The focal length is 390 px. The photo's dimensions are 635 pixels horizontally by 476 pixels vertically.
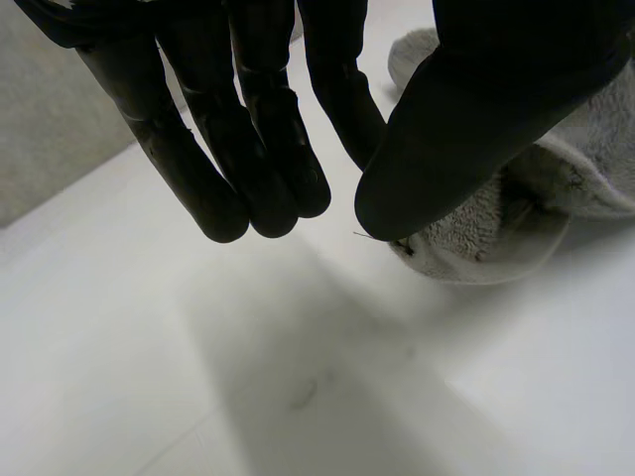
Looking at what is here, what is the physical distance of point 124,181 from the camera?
19.97 inches

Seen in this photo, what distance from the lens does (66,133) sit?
579mm

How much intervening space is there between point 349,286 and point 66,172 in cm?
57.2

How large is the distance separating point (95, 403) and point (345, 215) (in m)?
0.194

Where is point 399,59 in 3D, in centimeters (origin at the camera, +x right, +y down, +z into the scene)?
(7.1, -15.8, 33.8)

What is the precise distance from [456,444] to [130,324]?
0.739ft

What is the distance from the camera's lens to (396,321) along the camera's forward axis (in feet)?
0.627

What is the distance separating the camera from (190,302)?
26.5cm

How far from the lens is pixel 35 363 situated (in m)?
0.284

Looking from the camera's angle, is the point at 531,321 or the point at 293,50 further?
the point at 293,50

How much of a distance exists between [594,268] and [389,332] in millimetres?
95

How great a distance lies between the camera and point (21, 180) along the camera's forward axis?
57.4 centimetres

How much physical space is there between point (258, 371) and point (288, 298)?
0.151ft

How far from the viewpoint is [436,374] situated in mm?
166

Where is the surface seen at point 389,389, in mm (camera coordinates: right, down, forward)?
(31, 64, 169)

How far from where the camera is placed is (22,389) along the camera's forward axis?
0.268 meters

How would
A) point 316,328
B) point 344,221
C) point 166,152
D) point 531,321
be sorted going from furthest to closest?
1. point 344,221
2. point 316,328
3. point 531,321
4. point 166,152

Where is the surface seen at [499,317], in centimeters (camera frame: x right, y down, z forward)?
(8.0, 3.4, 17.1)

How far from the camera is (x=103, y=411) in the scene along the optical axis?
0.225 meters

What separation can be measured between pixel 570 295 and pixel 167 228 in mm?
315

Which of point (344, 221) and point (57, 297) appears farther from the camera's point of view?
point (57, 297)

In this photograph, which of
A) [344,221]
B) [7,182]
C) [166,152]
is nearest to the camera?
[166,152]
